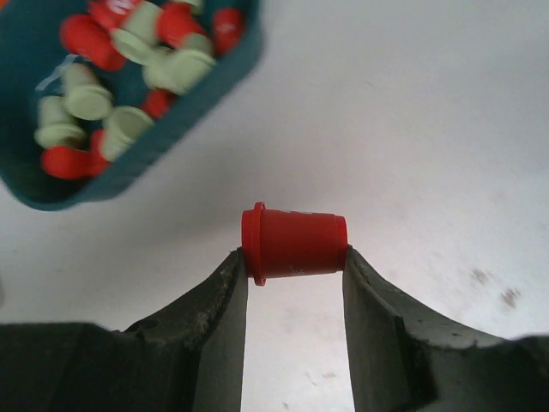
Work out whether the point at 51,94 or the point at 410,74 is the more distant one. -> The point at 51,94.
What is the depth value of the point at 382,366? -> Around 0.081 m.
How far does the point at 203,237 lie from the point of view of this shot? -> Around 0.290 m.
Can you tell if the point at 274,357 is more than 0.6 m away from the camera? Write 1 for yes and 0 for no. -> 0
